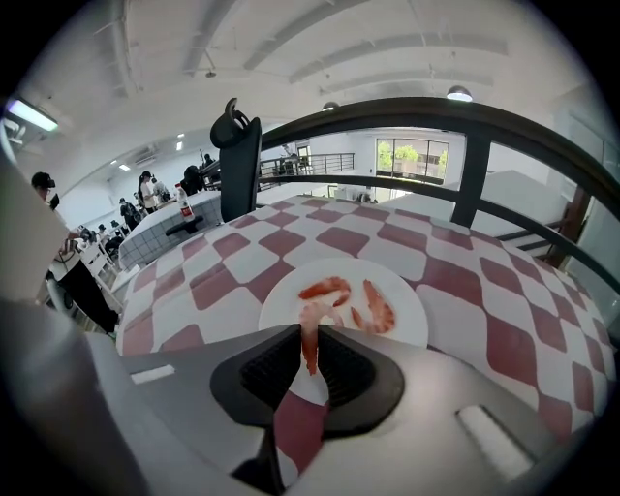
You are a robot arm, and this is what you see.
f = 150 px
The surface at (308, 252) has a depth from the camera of 22.5 centimeters.
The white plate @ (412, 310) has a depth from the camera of 11.5 centimeters.
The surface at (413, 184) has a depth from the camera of 33.9 centimeters.
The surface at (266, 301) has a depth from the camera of 14.5 centimeters.
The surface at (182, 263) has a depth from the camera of 24.1 centimeters.
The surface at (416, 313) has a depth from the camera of 11.1 centimeters.
